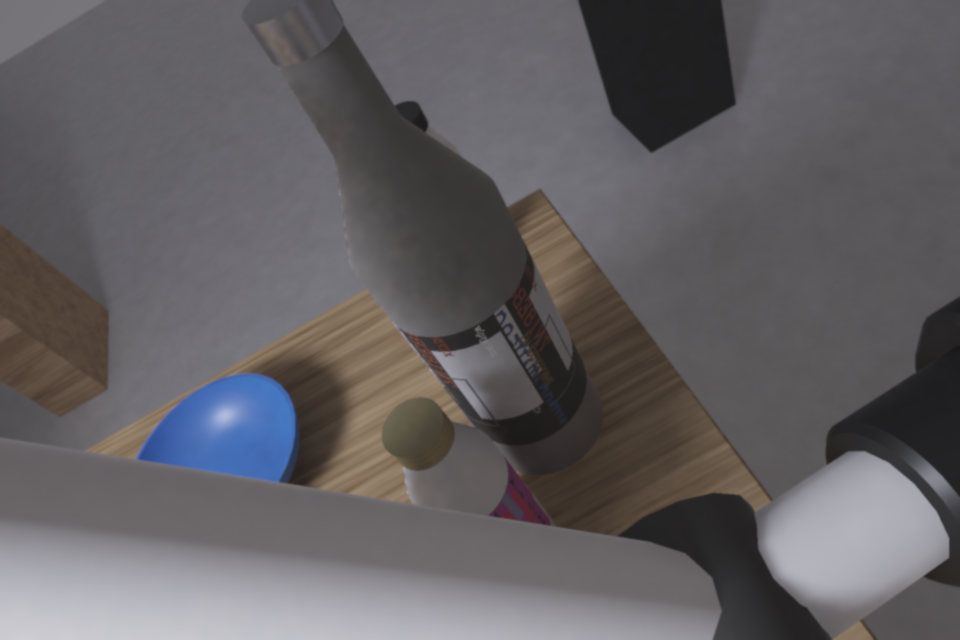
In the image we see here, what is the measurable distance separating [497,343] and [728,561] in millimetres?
160

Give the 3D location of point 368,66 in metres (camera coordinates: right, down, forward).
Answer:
(-0.042, -0.095, 0.274)

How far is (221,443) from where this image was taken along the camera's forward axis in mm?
559

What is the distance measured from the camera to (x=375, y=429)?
518mm

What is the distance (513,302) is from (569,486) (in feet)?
0.488

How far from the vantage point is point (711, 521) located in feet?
0.735

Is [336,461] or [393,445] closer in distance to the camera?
[393,445]

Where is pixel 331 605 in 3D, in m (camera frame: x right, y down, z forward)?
(-0.033, 0.064, 0.164)

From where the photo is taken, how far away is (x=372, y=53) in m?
2.565

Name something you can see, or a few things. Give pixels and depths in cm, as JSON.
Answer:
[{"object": "bottle", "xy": [437, 249], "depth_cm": 30.4}]

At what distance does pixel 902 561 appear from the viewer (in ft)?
0.714

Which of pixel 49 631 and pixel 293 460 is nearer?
pixel 49 631

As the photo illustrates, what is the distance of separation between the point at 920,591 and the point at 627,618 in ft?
3.457

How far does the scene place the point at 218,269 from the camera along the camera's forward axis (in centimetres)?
213.3

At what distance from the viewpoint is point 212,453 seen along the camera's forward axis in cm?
55.7

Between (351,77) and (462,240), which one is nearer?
(351,77)

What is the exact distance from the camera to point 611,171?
1759 mm

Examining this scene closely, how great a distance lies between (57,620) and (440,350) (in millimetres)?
218
